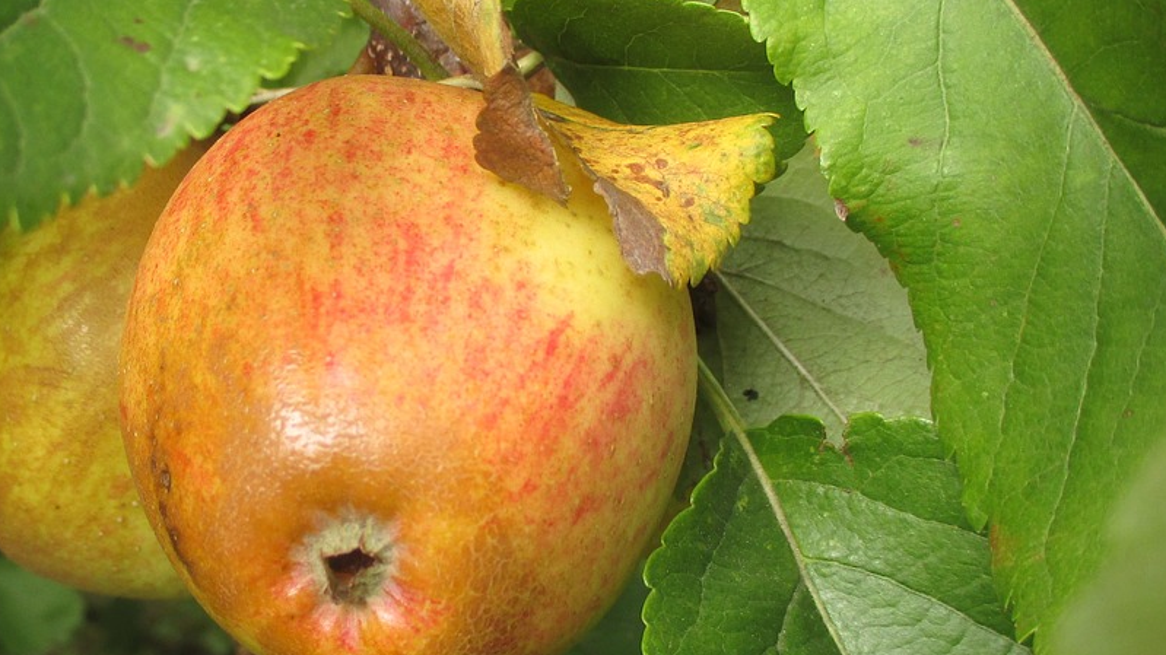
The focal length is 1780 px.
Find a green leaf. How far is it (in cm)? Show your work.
Location: (655, 56)
Edges: (514, 8), (797, 113)
Span in pixels = √((797 - 514)² + (113 - 8)²) = 302 px
Actual span ≈ 3.7 cm
Depth = focal length × actual span / span in pixels = 1780 × 3.7 / 302 = 21.8 cm
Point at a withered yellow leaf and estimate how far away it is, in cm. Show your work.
Location: (670, 183)
Edges: (534, 105), (750, 213)
Span in pixels = √((750 - 534)² + (213 - 105)²) = 241 px
Actual span ≈ 2.7 cm
Depth = focal length × actual span / span in pixels = 1780 × 2.7 / 241 = 19.9 cm
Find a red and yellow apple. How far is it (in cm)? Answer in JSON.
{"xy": [396, 396], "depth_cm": 18.8}
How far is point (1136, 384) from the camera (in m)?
0.197
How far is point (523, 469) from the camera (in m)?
0.192
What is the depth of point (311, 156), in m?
0.201
